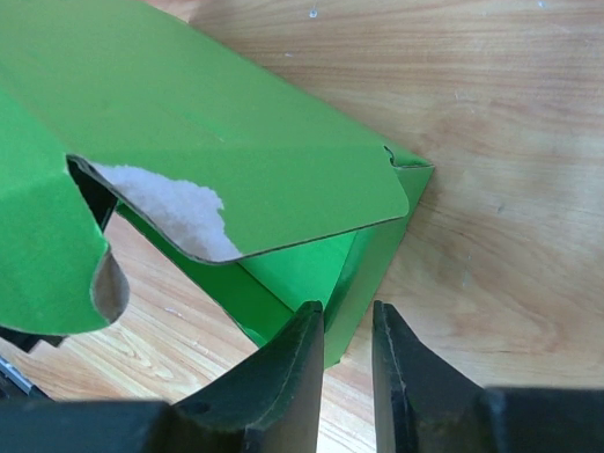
Operator: Please check if the fingers are aligned to the paper box located at column 46, row 92 within 5 cm.
A: No B: Yes
Robot: A: No
